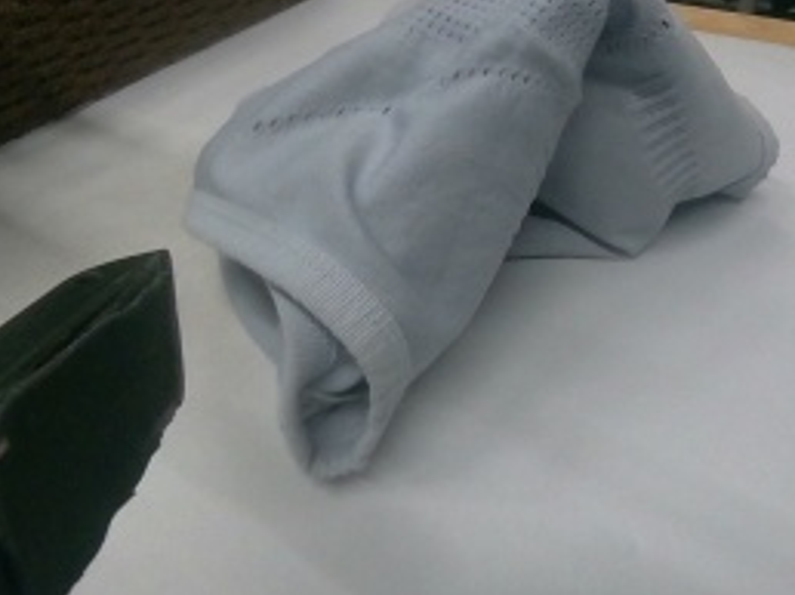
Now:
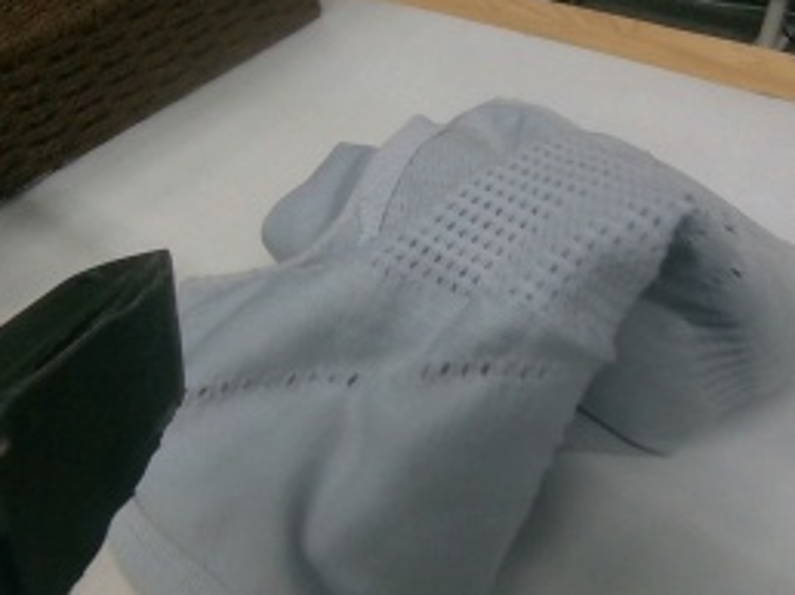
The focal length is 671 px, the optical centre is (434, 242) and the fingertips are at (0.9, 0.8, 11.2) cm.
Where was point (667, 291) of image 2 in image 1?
[618, 65]
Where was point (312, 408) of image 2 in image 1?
[357, 125]
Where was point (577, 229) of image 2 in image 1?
out of view
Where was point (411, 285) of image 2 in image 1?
[429, 39]
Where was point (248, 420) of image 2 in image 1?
[307, 138]
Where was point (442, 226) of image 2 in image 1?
[451, 0]
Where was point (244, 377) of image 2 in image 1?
[305, 110]
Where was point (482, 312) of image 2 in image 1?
[482, 37]
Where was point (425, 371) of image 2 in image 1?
[442, 81]
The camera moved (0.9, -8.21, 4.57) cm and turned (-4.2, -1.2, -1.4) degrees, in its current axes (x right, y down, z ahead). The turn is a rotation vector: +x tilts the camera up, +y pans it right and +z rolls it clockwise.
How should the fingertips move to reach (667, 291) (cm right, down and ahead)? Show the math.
Same point in image 1: (618, 65)
Lens distortion: small
Without the rotation = (618, 65) rotated by (4.2, 1.2, 1.4) degrees = (643, 15)
Shift in y = 15 − 291 = -276 px
Pixels from centre = 15 − 242 = -227 px
Depth = (focal length × move down − pixels from centre × move ahead) ÷ shift = (671 × (-8.21) − (-227) × 4.57) ÷ (-276) = (-5508.91 − (-1037.39)) ÷ (-276) = -4471.52 ÷ (-276) = 16.2 cm
Right of the camera = (x − centre x) × depth ÷ focal length = (667 − 434) × 16.2 ÷ 671 = 5.6 cm
Down from the camera = (y − centre y) × depth ÷ focal length = (291 − 242) × 16.2 ÷ 671 = 1.2 cm
Offset = (right, down, depth) − fingertips = (5.6, 1.2, 16.2) − (0.9, 0.8, 11.2) = (4.7, 0.4, 5.0) cm
Between the fingers? no
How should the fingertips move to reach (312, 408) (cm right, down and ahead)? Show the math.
Same point in image 1: (357, 125)
Lens distortion: small
Without the rotation = (357, 125) rotated by (4.2, 1.2, 1.4) degrees = (374, 72)
Shift in y = 72 − 408 = -336 px
Pixels from centre = 72 − 242 = -170 px
Depth = (focal length × move down − pixels from centre × move ahead) ÷ shift = (671 × (-8.21) − (-170) × 4.57) ÷ (-336) = (-5508.91 − (-776.9)) ÷ (-336) = -4732.01 ÷ (-336) = 14.1 cm
Right of the camera = (x − centre x) × depth ÷ focal length = (312 − 434) × 14.1 ÷ 671 = -2.6 cm
Down from the camera = (y − centre y) × depth ÷ focal length = (408 − 242) × 14.1 ÷ 671 = 3.5 cm
Offset = (right, down, depth) − fingertips = (-2.6, 3.5, 14.1) − (0.9, 0.8, 11.2) = (-3.5, 2.7, 2.9) cm
Between the fingers? no
